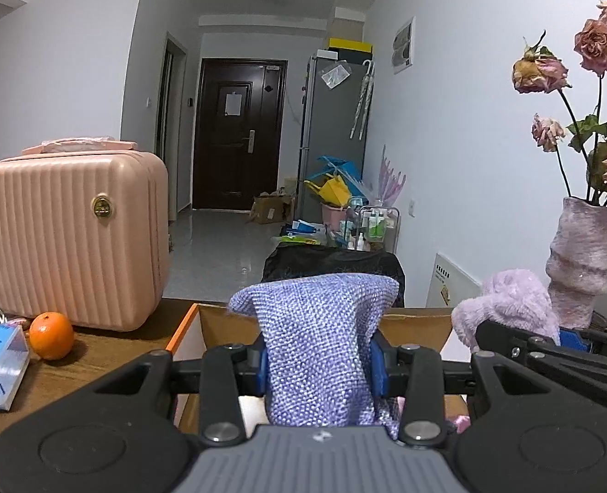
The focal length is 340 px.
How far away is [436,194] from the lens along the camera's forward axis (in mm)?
1524

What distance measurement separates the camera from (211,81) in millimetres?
4167

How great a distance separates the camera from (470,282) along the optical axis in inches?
46.03

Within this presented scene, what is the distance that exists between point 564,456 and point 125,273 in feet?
1.400

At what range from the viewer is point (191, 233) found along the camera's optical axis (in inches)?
141.25

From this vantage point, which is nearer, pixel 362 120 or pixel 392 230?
pixel 392 230

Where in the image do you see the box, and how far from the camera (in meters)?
(215, 324), 0.389 meters

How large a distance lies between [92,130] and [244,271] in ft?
5.548

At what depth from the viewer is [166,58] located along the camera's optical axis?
3.056 m

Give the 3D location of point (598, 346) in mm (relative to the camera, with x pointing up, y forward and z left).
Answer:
(-59, 138, -171)

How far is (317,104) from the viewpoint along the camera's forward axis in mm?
2740

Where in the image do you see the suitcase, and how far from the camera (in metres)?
(68,239), 0.354 metres

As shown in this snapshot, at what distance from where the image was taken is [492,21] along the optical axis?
3.119 ft

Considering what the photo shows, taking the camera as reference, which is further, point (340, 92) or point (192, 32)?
point (192, 32)

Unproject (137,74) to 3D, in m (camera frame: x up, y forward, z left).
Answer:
(1.405, 2.322, 1.382)

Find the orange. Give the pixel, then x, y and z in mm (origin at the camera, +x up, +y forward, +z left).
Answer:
(52, 336), at (-106, 319, 302)

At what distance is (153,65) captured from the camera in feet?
8.553

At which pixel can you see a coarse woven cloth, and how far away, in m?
[320,345], 0.115 m

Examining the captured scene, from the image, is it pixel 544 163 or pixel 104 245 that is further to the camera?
pixel 544 163

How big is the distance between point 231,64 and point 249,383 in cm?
483.0

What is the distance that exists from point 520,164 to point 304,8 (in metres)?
3.648
